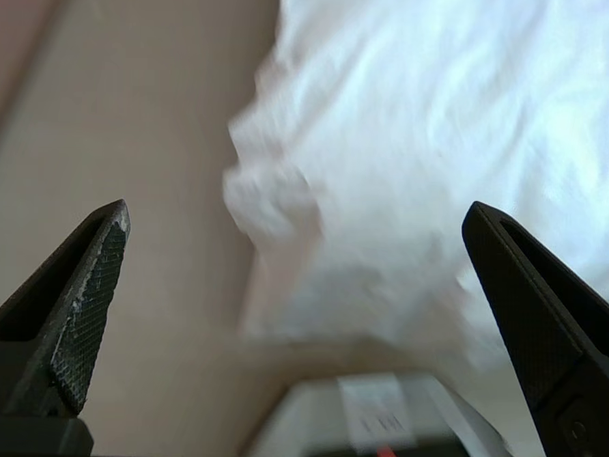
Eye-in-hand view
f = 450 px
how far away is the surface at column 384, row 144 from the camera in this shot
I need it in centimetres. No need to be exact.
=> about 51 centimetres
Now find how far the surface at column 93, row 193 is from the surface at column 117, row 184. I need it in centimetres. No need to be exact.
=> about 6 centimetres
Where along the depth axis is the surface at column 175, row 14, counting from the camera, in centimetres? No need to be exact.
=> about 142 centimetres
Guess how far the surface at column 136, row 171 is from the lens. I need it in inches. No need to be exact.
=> about 42 inches
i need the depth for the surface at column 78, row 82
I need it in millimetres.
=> about 1153 millimetres
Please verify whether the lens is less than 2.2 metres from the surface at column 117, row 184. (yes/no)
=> yes
